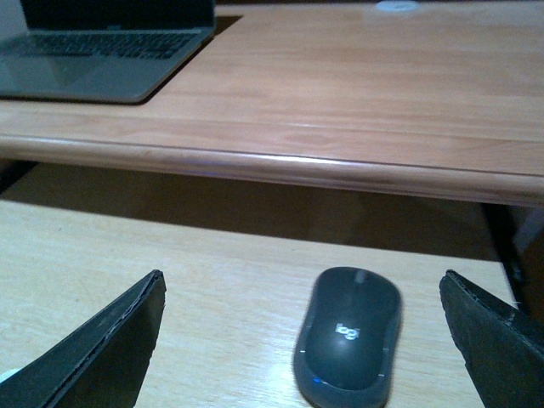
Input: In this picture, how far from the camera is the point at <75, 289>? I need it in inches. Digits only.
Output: 10.9
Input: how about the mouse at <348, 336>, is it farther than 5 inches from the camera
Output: Yep.
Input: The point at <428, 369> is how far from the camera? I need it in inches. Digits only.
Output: 8.3
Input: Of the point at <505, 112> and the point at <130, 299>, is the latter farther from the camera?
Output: Nope.
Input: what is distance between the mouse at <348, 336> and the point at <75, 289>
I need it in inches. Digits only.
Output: 8.7
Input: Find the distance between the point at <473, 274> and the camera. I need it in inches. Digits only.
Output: 10.3
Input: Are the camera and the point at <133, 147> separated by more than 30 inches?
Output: Nope.
